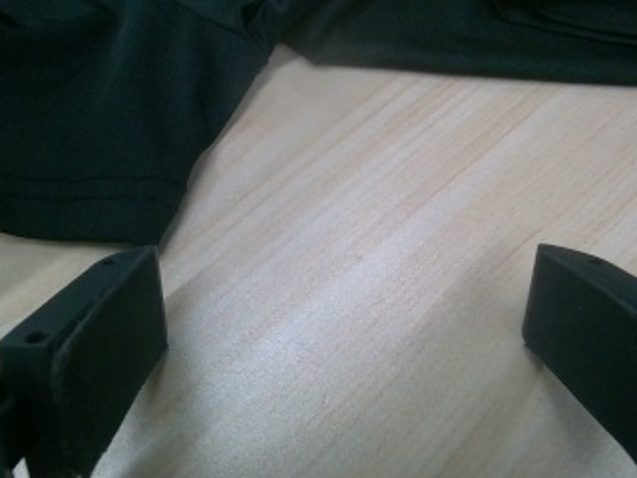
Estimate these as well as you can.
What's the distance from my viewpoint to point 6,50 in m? 0.13
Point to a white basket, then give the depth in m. not in the image
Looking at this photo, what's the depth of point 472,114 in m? 0.14
